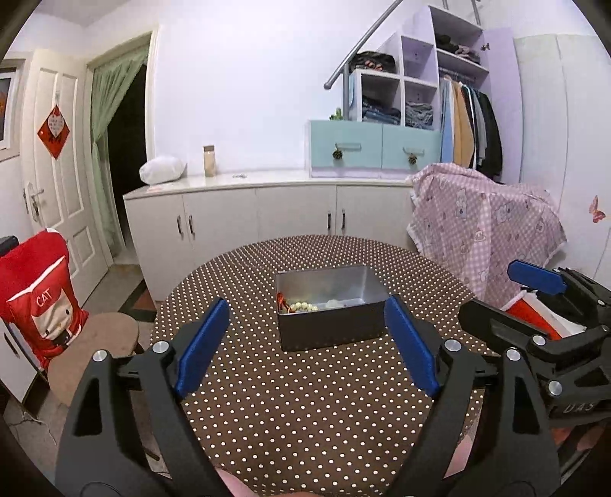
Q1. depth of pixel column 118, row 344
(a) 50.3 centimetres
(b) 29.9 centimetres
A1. (a) 50.3 centimetres

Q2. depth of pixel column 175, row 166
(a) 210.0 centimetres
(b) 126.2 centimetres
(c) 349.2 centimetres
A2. (b) 126.2 centimetres

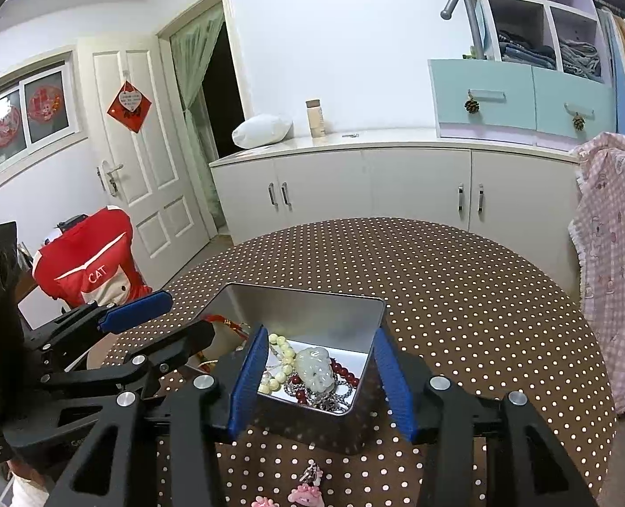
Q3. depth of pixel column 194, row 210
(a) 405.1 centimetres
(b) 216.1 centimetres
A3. (b) 216.1 centimetres

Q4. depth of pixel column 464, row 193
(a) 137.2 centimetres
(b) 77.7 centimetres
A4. (b) 77.7 centimetres

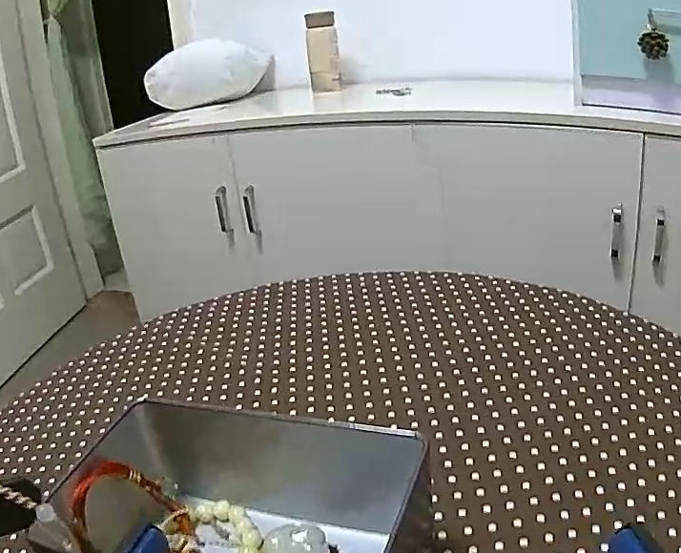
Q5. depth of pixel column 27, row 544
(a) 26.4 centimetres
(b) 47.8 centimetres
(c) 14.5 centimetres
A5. (a) 26.4 centimetres

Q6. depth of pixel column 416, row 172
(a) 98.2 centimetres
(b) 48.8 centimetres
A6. (a) 98.2 centimetres

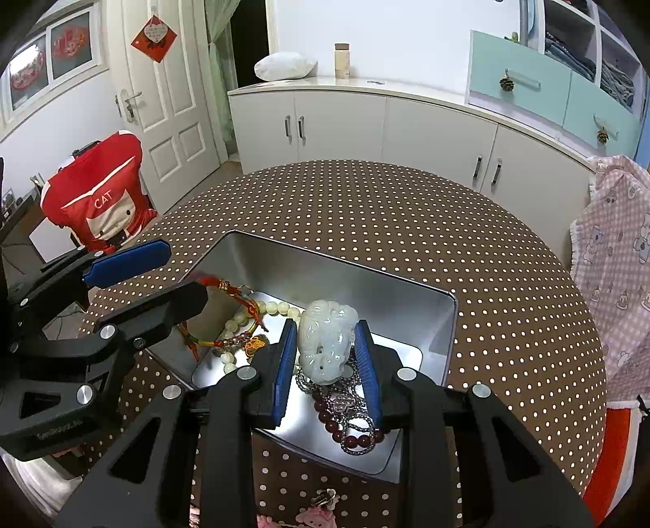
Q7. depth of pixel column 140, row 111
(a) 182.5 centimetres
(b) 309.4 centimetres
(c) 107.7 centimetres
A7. (c) 107.7 centimetres

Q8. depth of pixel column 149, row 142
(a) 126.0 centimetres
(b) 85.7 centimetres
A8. (a) 126.0 centimetres

